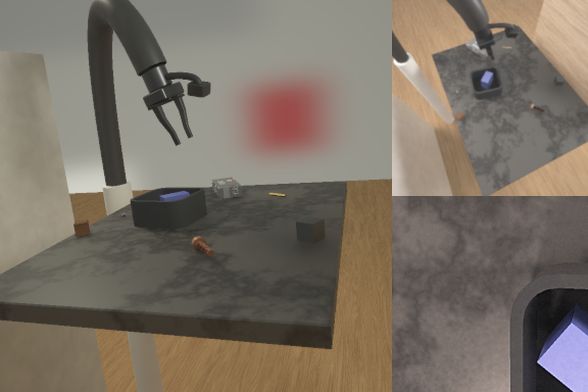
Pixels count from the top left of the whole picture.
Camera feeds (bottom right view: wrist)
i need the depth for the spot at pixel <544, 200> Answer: 0.245 m.
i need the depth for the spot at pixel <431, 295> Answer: 0.283 m.
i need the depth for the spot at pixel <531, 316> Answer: 0.233 m.
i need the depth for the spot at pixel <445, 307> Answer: 0.282 m.
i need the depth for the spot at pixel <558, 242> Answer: 0.248 m.
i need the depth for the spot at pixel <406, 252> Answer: 0.282 m.
